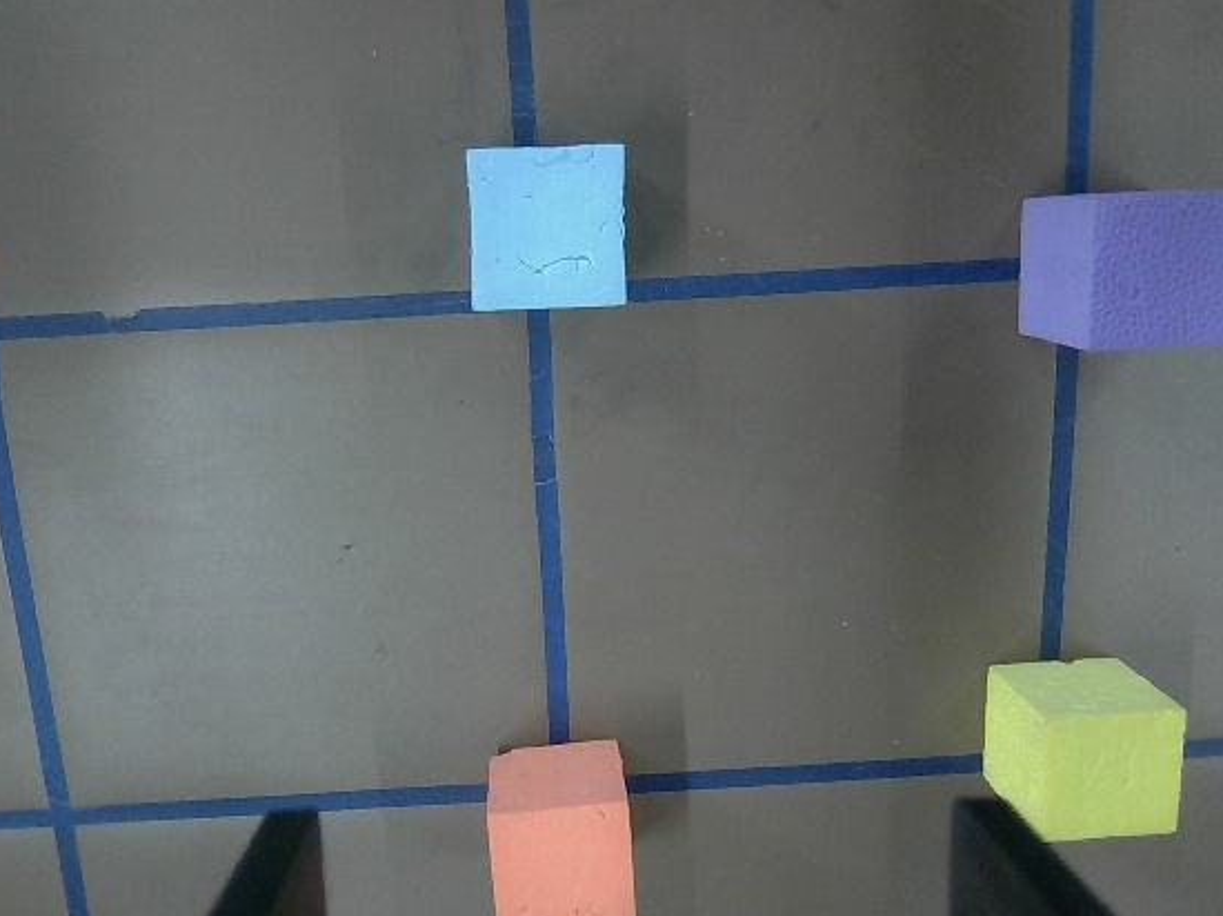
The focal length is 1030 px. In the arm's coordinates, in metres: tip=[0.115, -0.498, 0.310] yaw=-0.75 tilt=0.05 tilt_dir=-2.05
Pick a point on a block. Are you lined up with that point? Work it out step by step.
Block: at (1079, 737)
Where the gripper would land: (573, 474)
Error right in the image ≈ 0.210 m
Error up in the image ≈ -0.110 m
Image right, in the arm's axes = (cos(yaw), sin(yaw)) = (cos(-0.75), sin(-0.75)) = (0.732, -0.682)
Image up, in the arm's axes = (-sin(yaw), cos(yaw)) = (0.682, 0.732)
Move = error right × image right + error up × image up = 0.210 × (0.732, -0.682) + (-0.110) × (0.682, 0.732) = (0.079, -0.224) m
Target = tip + move = (0.115, -0.498) + (0.079, -0.224) = (0.194, -0.722) m
Distance to move = √(0.079² + (-0.224)²) = 0.238 m
Lined up (within 0.02 m)? 0.238 ≥ 0.02, so no
